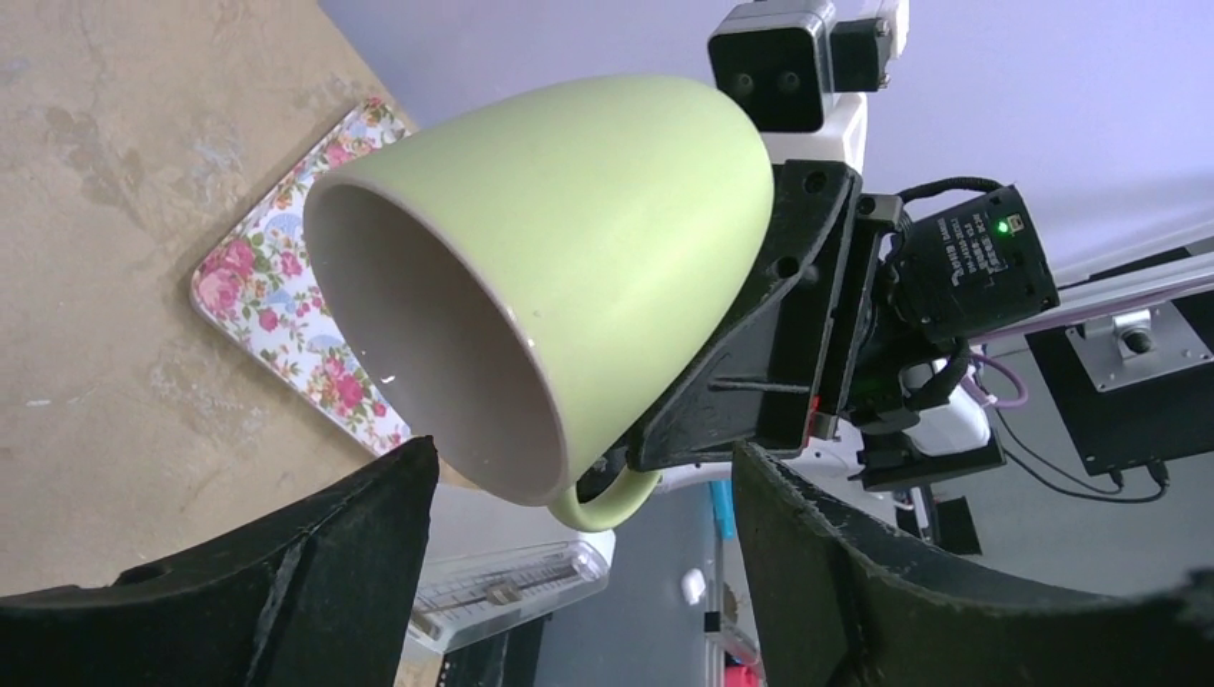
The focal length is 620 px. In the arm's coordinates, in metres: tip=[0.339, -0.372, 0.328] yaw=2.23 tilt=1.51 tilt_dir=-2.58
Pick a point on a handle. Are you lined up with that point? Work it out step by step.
Handle: at (596, 515)
Spot straight below the gripper: (18, 604)
Gap right in the picture ≈ 0.028 m
Gap up in the picture ≈ -0.005 m (measured parallel to the ground, though from here the point appears above the landing spot)
Picture right, in the arm's axes = (cos(yaw), sin(yaw)) = (cos(2.23), sin(2.23)) = (-0.612, 0.790)
Picture up, in the arm's axes = (-sin(yaw), cos(yaw)) = (-0.790, -0.612)
Move = gap right × picture right + gap up × picture up = 0.028 × (-0.612, 0.790) + (-0.005) × (-0.790, -0.612) = (-0.013, 0.025) m
Target = tip + move = (0.339, -0.372) + (-0.013, 0.025) = (0.326, -0.347) m
Distance to move = √((-0.013)² + 0.025²) = 0.028 m
Lined up (within 0.02 m)? 0.028 ≥ 0.02, so no
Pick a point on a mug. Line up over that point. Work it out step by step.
Mug: at (533, 242)
Spot straight below the gripper: (18, 604)
Gap right in the picture ≈ -0.055 m (measured parallel to the ground, though from here the point appears right of the landing spot)
Gap up in the picture ≈ 0.009 m
Picture right, in the arm's axes = (cos(yaw), sin(yaw)) = (cos(2.23), sin(2.23)) = (-0.612, 0.790)
Picture up, in the arm's axes = (-sin(yaw), cos(yaw)) = (-0.790, -0.612)
Move = gap right × picture right + gap up × picture up = -0.055 × (-0.612, 0.790) + 0.009 × (-0.790, -0.612) = (0.027, -0.049) m
Target = tip + move = (0.339, -0.372) + (0.027, -0.049) = (0.366, -0.421) m
Distance to move = √(0.027² + (-0.049)²) = 0.056 m
Lined up to begin with (within 0.02 m)? 0.056 ≥ 0.02, so no
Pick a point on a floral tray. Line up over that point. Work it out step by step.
Floral tray: at (255, 292)
Spot straight below the gripper: (18, 604)
Gap right in the picture ≈ 0.035 m
Gap up in the picture ≈ 0.210 m
Picture right, in the arm's axes = (cos(yaw), sin(yaw)) = (cos(2.23), sin(2.23)) = (-0.612, 0.790)
Picture up, in the arm's axes = (-sin(yaw), cos(yaw)) = (-0.790, -0.612)
Move = gap right × picture right + gap up × picture up = 0.035 × (-0.612, 0.790) + 0.210 × (-0.790, -0.612) = (-0.187, -0.101) m
Target = tip + move = (0.339, -0.372) + (-0.187, -0.101) = (0.152, -0.473) m
Distance to move = √((-0.187)² + (-0.101)²) = 0.213 m
Lined up to begin with (within 0.02 m)? 0.213 ≥ 0.02, so no
